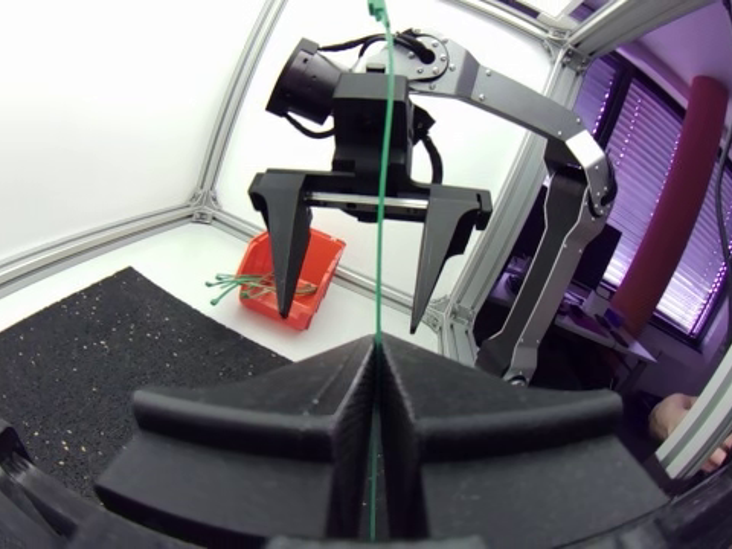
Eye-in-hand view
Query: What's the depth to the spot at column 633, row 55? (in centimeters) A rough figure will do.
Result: About 155 cm from the camera.
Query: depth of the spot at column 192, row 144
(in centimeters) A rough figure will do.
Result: Close to 73 cm.
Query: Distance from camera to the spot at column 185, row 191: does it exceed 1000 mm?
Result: no
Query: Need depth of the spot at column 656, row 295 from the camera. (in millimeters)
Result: It's roughly 1661 mm from the lens.
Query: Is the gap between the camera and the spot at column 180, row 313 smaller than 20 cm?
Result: no
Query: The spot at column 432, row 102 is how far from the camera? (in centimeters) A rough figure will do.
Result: I'd estimate 71 cm.
